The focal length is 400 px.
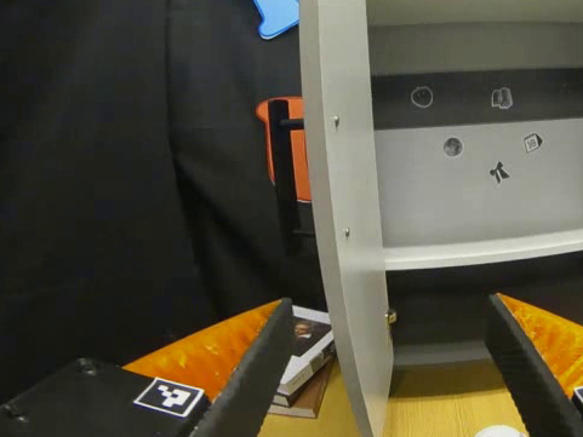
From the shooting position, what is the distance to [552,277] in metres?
0.64

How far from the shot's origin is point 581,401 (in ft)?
0.21

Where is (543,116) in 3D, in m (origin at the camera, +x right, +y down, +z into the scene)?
(0.473, -0.206, 0.593)

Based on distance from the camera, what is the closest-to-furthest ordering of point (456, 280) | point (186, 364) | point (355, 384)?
point (186, 364), point (355, 384), point (456, 280)

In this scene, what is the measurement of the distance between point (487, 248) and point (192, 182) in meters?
0.76

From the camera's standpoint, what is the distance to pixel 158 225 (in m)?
0.93

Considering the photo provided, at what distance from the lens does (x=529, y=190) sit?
0.65 m

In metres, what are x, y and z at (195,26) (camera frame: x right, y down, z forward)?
(-0.286, -0.542, 0.885)

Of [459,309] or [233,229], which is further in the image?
[233,229]

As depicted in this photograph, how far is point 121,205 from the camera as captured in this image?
84.0 cm

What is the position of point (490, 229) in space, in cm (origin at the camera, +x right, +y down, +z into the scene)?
(38.7, 3.8, 69.6)

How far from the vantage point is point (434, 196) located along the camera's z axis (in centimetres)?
70.4

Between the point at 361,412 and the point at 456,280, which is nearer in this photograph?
the point at 361,412

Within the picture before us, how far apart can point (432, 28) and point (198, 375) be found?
2.373ft

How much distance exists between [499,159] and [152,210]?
0.79 meters

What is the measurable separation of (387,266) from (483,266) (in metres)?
0.32

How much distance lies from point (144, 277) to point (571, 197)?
0.97 metres

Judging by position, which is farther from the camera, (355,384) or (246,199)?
(246,199)

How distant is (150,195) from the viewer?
908mm

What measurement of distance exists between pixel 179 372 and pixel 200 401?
24mm

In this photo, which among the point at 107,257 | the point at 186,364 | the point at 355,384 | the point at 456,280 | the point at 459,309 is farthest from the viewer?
the point at 107,257

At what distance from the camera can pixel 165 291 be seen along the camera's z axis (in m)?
0.95

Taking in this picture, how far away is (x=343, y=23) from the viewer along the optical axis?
28.0cm
